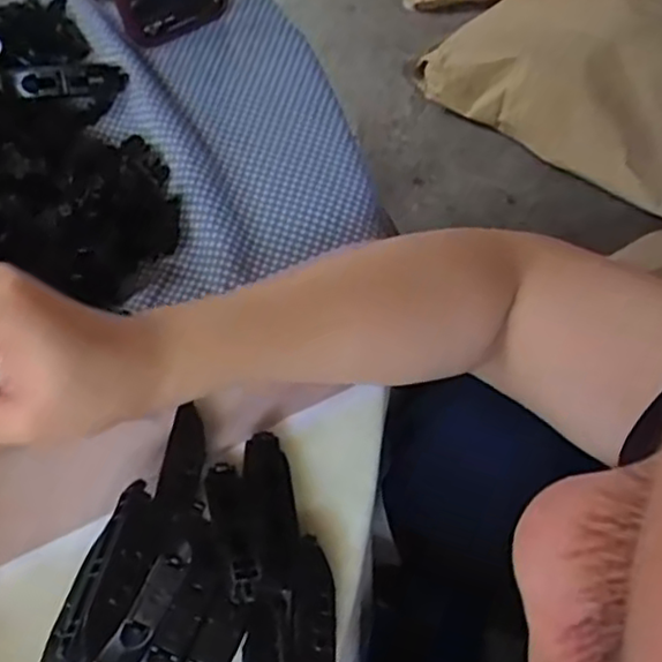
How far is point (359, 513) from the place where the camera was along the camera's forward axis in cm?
36.4

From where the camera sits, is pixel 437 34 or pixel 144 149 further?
pixel 437 34

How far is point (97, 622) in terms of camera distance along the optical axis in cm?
30.2

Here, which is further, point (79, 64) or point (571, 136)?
point (571, 136)

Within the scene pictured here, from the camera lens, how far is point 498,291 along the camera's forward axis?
1.254 feet

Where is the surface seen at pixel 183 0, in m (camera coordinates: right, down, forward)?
(-0.101, -0.226, 0.546)

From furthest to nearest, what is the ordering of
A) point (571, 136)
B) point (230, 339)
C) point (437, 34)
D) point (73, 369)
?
point (437, 34)
point (571, 136)
point (230, 339)
point (73, 369)

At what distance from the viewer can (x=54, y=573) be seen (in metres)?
0.340

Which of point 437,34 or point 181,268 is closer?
point 181,268

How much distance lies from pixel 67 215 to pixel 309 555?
23.1 cm

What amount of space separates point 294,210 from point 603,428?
222 mm

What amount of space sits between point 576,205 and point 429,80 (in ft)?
1.340

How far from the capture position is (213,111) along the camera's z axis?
509 millimetres

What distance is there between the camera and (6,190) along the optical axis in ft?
1.408

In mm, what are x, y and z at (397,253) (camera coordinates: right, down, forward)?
(33, -38, 382)

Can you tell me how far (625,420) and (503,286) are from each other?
0.295 ft

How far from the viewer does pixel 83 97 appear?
508 millimetres

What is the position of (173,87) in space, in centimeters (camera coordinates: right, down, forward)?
(-10.4, -16.1, 52.1)

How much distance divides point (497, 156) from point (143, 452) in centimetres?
140.5

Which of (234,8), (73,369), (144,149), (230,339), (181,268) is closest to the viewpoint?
(73,369)

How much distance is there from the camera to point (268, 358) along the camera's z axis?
365mm

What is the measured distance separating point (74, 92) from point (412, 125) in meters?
1.246

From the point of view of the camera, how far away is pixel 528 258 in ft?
1.288
